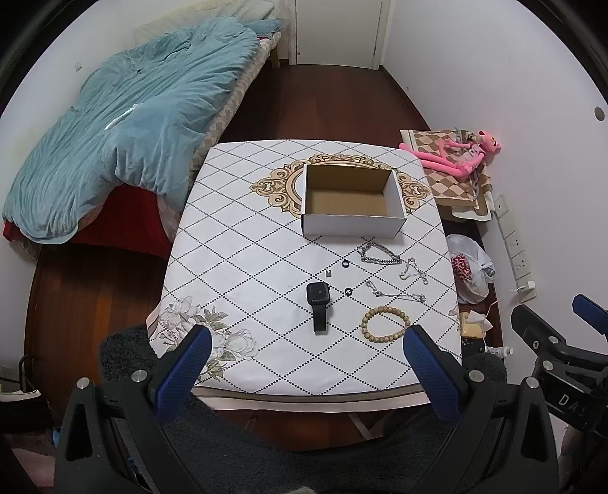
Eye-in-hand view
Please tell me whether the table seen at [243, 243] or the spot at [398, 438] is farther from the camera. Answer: The table seen at [243, 243] is the more distant one.
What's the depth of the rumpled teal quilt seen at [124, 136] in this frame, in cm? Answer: It's 35.3 centimeters away.
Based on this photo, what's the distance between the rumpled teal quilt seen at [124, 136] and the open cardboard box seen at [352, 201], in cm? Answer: My estimate is 54.3 centimeters.
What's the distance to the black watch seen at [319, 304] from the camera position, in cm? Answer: Around 33.9 centimeters.
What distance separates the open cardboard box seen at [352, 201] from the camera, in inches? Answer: Somewhere near 18.5 inches.
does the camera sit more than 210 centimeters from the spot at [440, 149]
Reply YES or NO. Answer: NO
